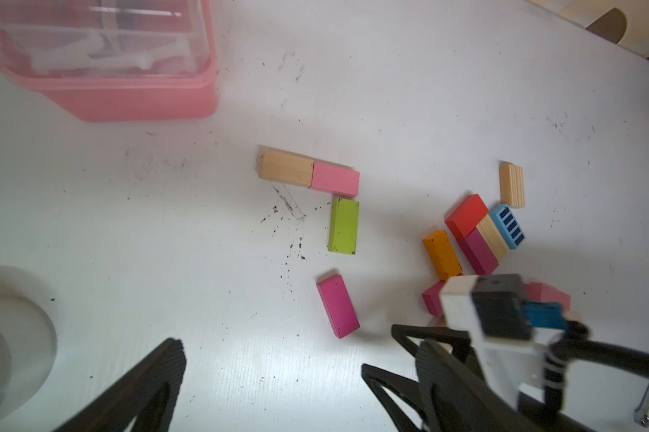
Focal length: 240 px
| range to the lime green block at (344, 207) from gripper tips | 205 millimetres |
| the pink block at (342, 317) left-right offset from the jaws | right 46 millimetres |
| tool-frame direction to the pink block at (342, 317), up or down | down |
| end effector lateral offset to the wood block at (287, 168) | left 17 millimetres |
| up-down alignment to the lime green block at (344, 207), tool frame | down 34 millimetres |
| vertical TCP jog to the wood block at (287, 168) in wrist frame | up 8 millimetres |
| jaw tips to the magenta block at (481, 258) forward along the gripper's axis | 205 millimetres |
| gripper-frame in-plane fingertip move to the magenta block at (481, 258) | right 245 millimetres, then down 109 millimetres |
